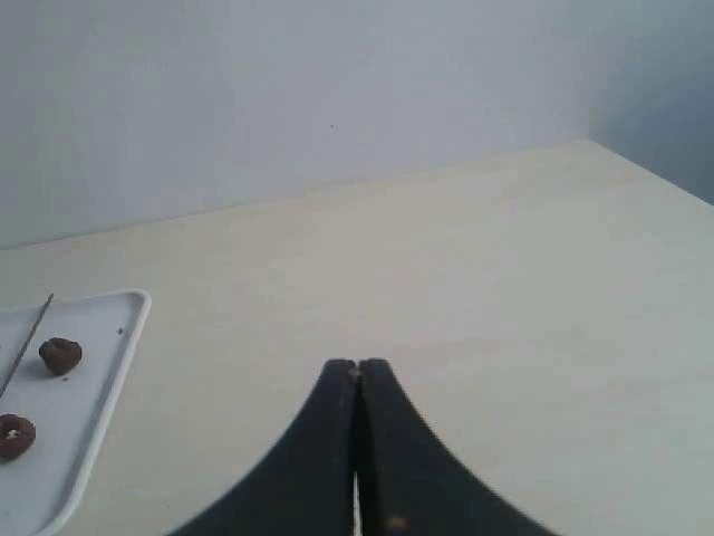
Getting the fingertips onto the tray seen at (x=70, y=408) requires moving twenty centimetres to the left, eighteen centimetres down and twenty-four centimetres forward.
